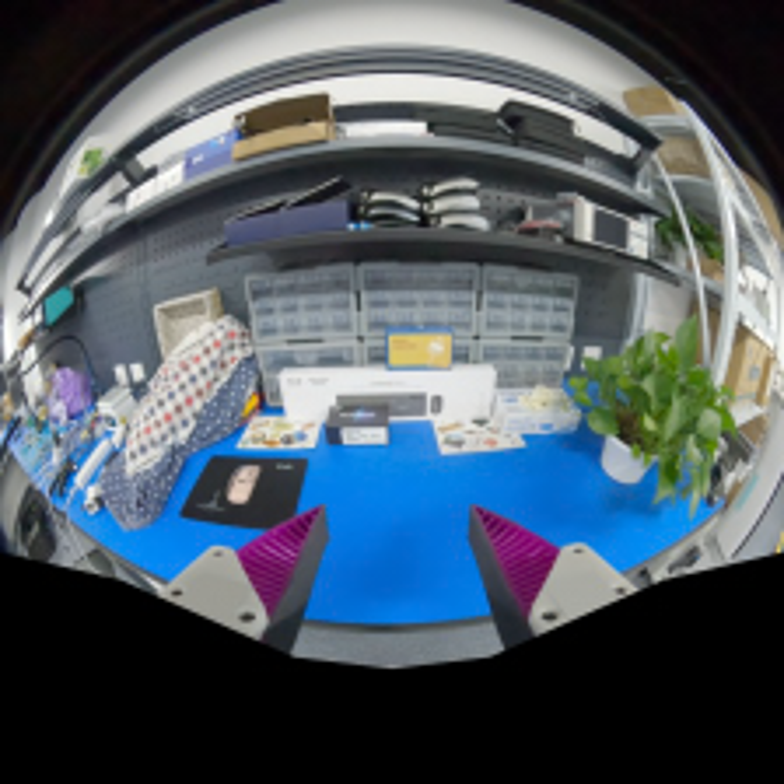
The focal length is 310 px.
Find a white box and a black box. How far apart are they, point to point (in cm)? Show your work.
White box: pixel (463, 390), depth ≈ 74.7 cm
Black box: pixel (348, 425), depth ≈ 69.1 cm
Difference across the image ≈ 28.9 cm
Depth difference = 74.7 - 69.1 = 5.6 cm
Total distance = √(difference across the image² + depth difference²) = √(28.9² + 5.6²) = 29.4 cm
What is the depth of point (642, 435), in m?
0.462
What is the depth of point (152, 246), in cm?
73.6
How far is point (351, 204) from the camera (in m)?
0.580
